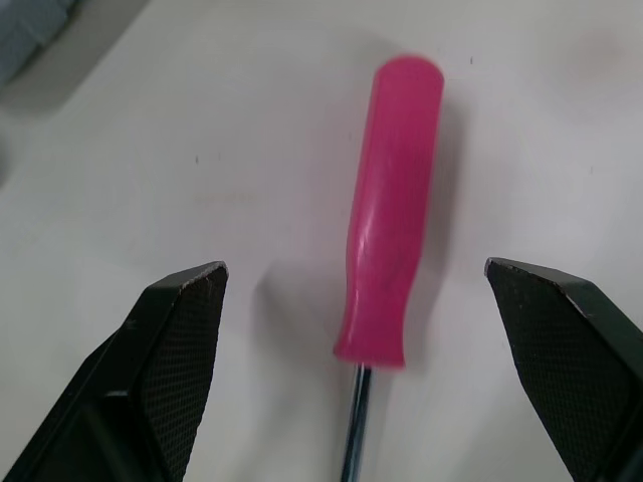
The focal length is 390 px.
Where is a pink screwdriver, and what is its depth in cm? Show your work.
Pixel: (392, 211)
Endpoints: (347, 264), (414, 274)
Span in the image = sqrt((414 - 347)^2 + (274 - 264)^2) = 68 px
Actual span: about 1.8 cm
Depth = focal length * actual span / span in the image = 390 * 1.8 / 68 = 10.3 cm
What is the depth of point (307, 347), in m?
0.110
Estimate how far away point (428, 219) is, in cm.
11.6
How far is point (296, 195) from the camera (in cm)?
11.8
